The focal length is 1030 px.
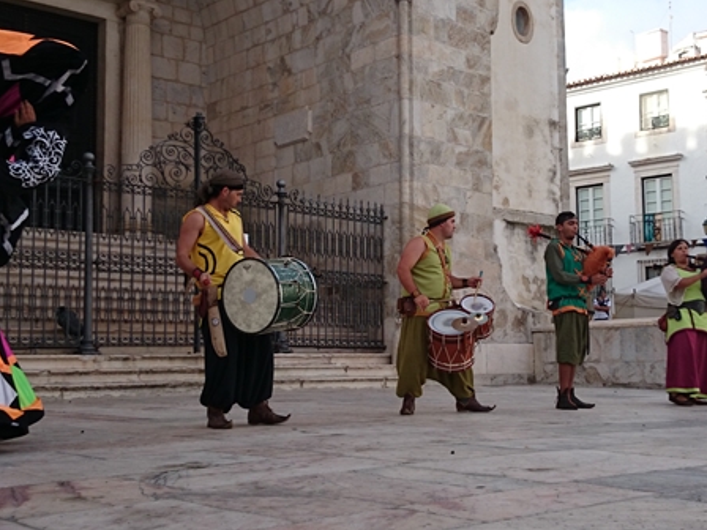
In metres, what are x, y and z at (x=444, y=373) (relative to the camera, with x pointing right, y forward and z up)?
(0.68, 7.70, -0.81)

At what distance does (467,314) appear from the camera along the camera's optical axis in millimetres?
7522

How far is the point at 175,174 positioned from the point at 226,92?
361cm

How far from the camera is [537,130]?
1752 centimetres

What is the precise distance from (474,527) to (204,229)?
152 inches

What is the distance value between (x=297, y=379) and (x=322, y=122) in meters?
4.36

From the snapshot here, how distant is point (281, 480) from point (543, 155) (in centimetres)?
1436

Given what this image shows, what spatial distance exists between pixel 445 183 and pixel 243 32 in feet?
14.7

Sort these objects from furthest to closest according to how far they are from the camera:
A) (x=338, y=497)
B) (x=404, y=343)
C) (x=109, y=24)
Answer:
(x=109, y=24)
(x=404, y=343)
(x=338, y=497)

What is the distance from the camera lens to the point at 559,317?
8459mm

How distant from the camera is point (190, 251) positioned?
20.8 feet

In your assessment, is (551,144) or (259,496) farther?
(551,144)

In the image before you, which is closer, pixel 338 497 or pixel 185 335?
pixel 338 497

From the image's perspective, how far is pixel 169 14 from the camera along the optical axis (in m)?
16.2

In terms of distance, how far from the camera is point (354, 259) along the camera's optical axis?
13.0m

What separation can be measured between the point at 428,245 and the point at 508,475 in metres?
3.88

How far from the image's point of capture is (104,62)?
50.7ft

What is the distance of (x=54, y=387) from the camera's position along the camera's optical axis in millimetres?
9494

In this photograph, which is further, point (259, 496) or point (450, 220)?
point (450, 220)

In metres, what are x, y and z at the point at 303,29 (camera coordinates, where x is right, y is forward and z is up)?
(-0.70, 14.69, 3.35)

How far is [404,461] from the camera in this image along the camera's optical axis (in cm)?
439

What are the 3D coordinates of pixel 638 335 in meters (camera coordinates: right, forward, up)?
(3.52, 12.59, -0.87)

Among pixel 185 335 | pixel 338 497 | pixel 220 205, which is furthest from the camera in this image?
pixel 185 335
